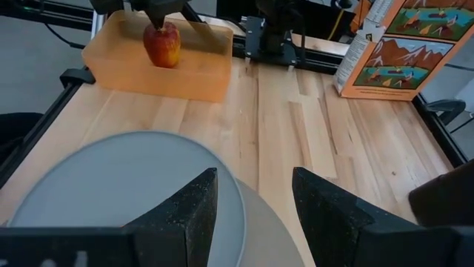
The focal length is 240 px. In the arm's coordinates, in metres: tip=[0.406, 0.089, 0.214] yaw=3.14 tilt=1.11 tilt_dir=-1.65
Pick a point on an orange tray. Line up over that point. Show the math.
Orange tray: pixel (185, 74)
Spot straight below the gripper: below the picture
Offset right in the picture ≈ -0.072 m
Offset up in the picture ≈ 0.300 m
Picture right, in the arm's axes = (cos(yaw), sin(yaw)) = (cos(3.14), sin(3.14)) = (-1.000, 0.002)
Picture up, in the arm's axes = (-sin(yaw), cos(yaw)) = (-0.002, -1.000)
Move = offset right × picture right + offset up × picture up = -0.072 × (-1.000, 0.002) + 0.300 × (-0.002, -1.000) = (0.071, -0.300) m
Goal = tip + move = (0.406, 0.089) + (0.071, -0.300) = (0.477, -0.211) m
Length of the move = √(0.071² + (-0.300)²) = 0.308 m
Lined up before the move (within 0.02 m)? 0.308 ≥ 0.02, so no
